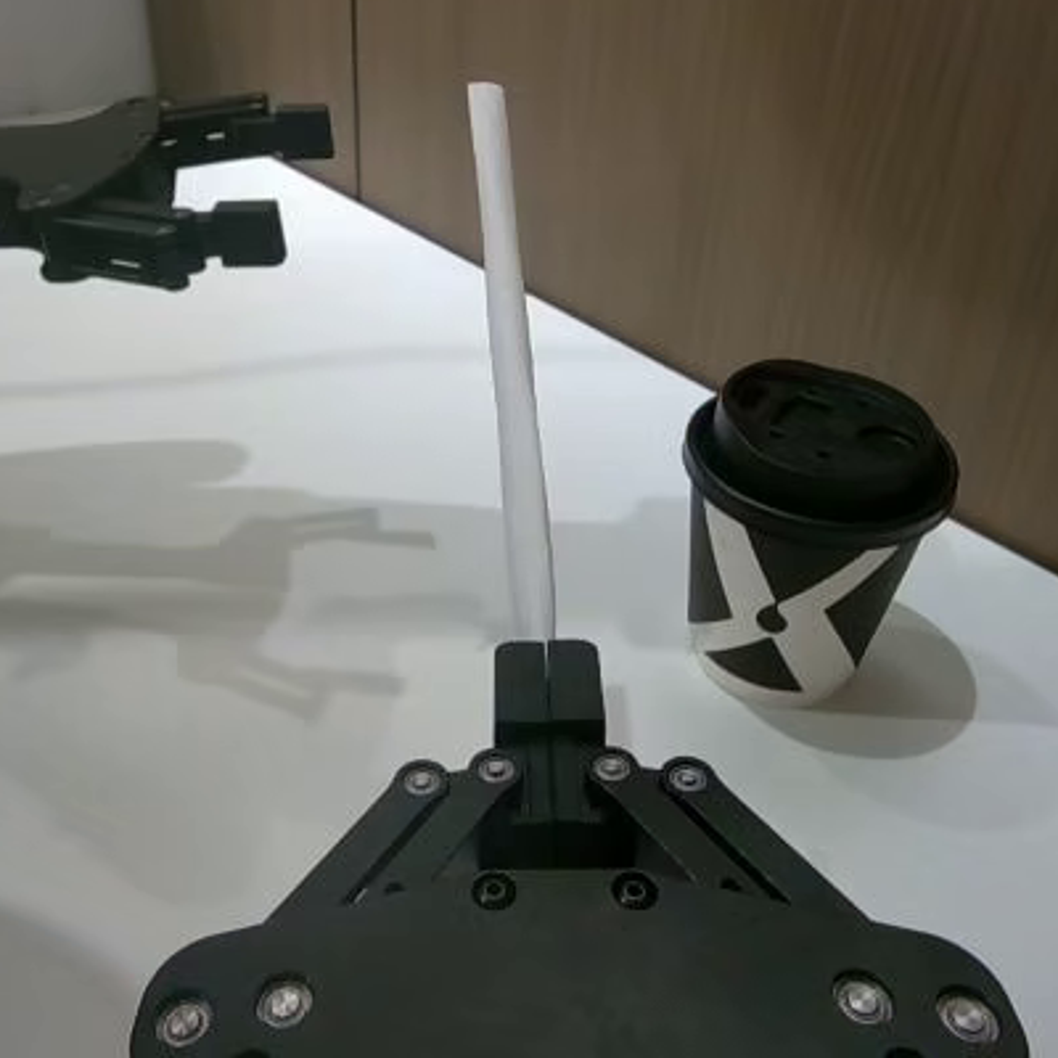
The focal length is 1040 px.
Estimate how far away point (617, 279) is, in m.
0.612
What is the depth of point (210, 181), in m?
0.843
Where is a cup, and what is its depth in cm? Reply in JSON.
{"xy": [823, 477], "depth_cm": 32.3}
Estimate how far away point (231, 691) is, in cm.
38.6
